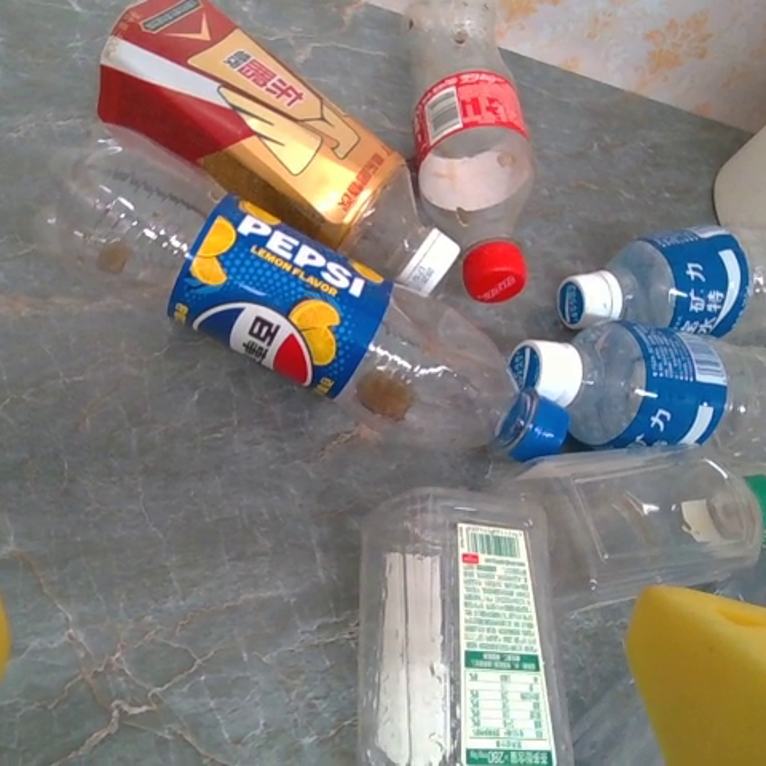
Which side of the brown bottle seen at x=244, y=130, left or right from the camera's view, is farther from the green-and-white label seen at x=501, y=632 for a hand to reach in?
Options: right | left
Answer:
left
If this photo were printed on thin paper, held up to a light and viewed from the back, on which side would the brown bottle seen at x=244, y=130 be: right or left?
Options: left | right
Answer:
right
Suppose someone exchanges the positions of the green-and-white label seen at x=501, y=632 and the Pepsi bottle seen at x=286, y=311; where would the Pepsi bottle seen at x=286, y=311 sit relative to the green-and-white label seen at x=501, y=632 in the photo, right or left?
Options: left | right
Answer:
right
